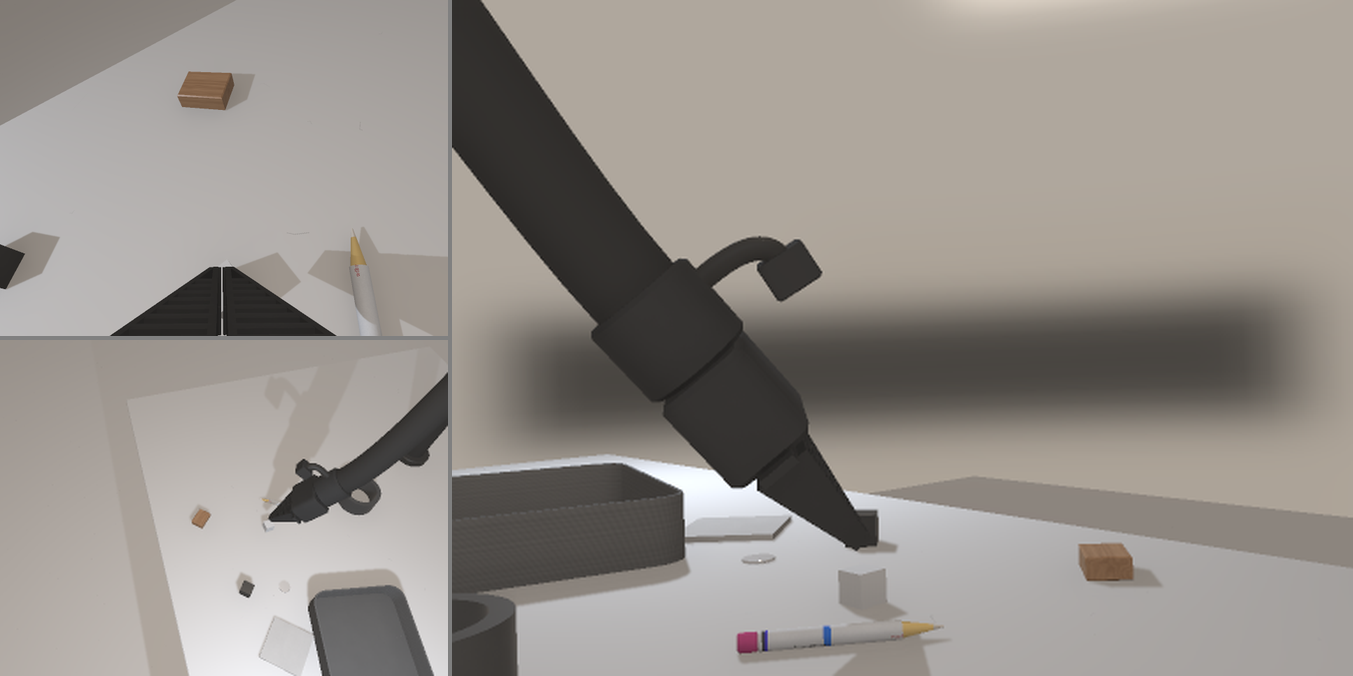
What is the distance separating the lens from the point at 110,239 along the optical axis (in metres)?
0.220

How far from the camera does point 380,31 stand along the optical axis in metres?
0.274

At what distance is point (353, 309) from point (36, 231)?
0.758ft

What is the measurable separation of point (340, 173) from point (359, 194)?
0.019 metres

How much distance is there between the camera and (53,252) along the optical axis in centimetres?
22.5

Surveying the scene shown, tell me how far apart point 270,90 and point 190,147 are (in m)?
0.086

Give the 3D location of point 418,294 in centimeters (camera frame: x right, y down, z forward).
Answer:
(10.5, 6.9, 16.3)

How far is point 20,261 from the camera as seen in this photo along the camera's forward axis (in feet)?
0.740

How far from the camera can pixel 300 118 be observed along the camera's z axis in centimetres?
24.2

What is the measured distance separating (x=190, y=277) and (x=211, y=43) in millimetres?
235

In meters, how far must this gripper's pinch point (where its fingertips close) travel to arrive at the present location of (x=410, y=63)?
0.230

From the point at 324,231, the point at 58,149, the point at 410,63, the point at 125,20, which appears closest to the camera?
the point at 324,231

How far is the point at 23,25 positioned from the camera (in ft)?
7.213

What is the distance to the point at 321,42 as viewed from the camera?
0.283m

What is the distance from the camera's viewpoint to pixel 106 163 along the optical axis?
0.260 m

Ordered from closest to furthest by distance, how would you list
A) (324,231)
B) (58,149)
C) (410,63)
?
1. (324,231)
2. (410,63)
3. (58,149)

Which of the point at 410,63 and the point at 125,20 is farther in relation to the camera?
the point at 125,20

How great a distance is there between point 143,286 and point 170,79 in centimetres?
19.4

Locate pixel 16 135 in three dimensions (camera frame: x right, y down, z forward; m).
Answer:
(-0.209, -0.033, 0.305)

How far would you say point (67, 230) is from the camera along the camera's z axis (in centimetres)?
23.3

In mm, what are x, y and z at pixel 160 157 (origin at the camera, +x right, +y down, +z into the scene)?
(-52, -8, 251)

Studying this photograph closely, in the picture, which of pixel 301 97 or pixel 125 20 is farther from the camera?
pixel 125 20

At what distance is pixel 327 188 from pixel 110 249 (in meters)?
0.158

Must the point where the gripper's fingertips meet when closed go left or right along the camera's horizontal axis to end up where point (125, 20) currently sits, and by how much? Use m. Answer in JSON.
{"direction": "left", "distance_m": 0.628}

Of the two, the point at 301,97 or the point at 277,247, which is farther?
the point at 301,97

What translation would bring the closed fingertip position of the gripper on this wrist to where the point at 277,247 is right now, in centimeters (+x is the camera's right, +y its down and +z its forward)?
(3.5, -0.4, 4.1)
